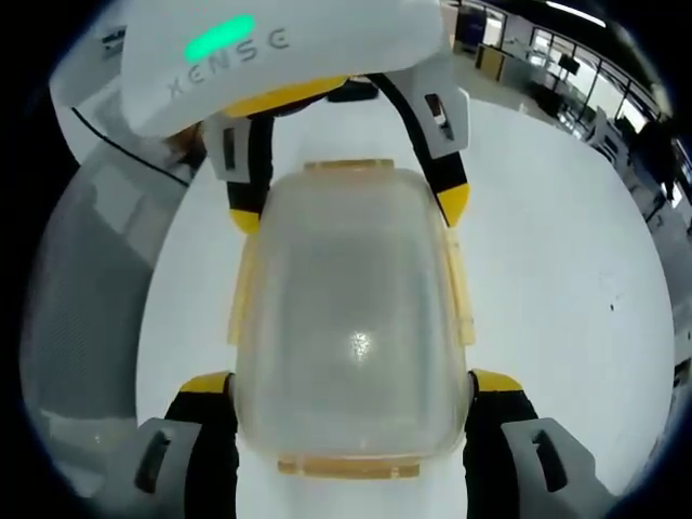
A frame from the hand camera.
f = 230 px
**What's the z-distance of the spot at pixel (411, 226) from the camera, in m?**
0.147 m

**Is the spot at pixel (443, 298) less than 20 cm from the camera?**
yes

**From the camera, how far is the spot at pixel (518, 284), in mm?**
180 mm

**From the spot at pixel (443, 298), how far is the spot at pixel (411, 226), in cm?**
5.2 cm

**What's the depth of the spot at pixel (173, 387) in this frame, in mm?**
151 mm

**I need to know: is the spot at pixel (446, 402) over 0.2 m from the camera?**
no

